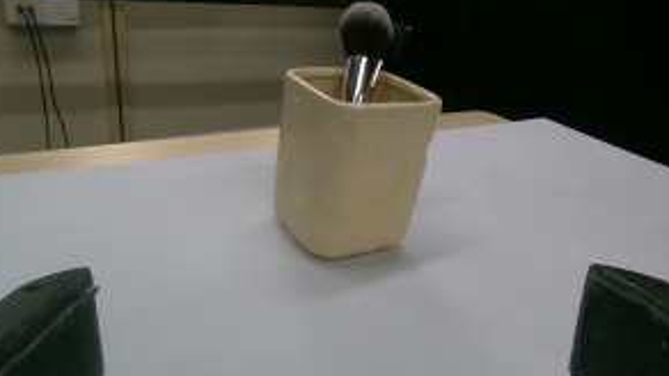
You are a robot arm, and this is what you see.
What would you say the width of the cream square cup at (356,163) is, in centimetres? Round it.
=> Close to 10 centimetres.
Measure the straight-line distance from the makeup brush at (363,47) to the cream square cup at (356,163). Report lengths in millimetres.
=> ~92 millimetres
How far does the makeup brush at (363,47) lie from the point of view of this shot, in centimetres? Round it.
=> Around 33 centimetres.
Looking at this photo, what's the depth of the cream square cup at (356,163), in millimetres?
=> It's roughly 294 millimetres from the lens.
